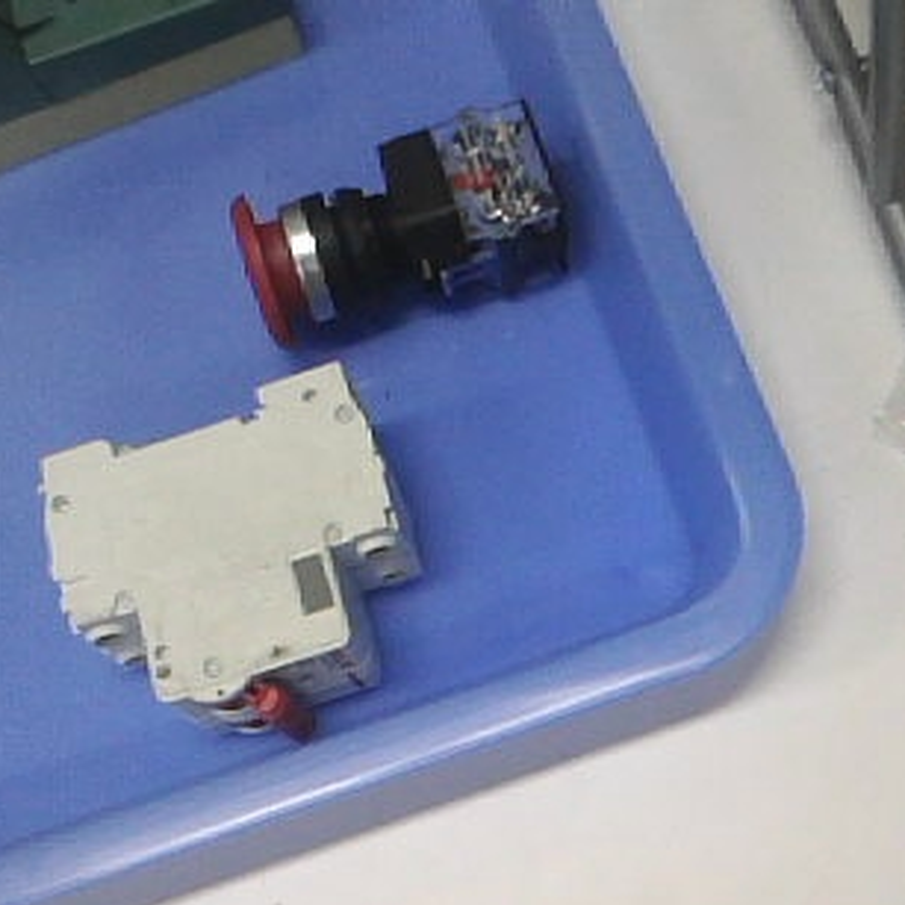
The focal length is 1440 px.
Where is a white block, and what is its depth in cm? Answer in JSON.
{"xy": [222, 558], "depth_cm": 31.4}
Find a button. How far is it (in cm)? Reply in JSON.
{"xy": [399, 225], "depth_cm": 34.1}
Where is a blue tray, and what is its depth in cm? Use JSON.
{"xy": [741, 558], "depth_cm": 30.7}
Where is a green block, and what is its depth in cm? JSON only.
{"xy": [60, 72], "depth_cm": 36.9}
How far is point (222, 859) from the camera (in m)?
0.327
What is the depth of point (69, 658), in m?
0.351
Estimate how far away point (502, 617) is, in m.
0.340
